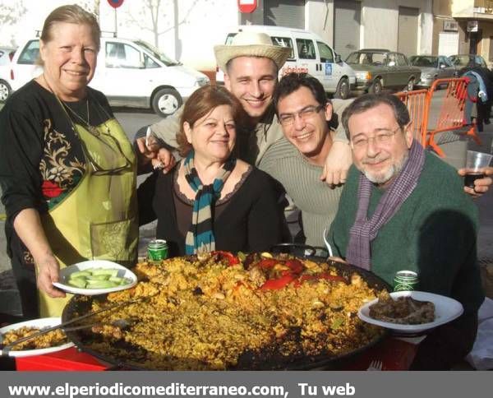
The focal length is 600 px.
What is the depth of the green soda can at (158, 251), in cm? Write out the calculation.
Edge pixels: (157, 239), (157, 261)
True size ~ 11.2 cm
Apparent size = 261 - 239 = 22 px
Distance = focal length * true size / apparent size = 600 * 11.2 / 22 = 305.5 cm
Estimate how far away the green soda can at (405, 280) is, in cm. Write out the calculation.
Edge pixels: (393, 280), (418, 280)
True size ~ 10.4 cm
Apparent size = 418 - 393 = 25 px
Distance = focal length * true size / apparent size = 600 * 10.4 / 25 = 249.6 cm
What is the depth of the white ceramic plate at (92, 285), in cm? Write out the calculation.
Edge pixels: (52, 284), (136, 275)
True size ~ 37.6 cm
Apparent size = sqrt((136 - 52)**2 + (284 - 275)**2) = 84 px
Distance = focal length * true size / apparent size = 600 * 37.6 / 84 = 268.6 cm
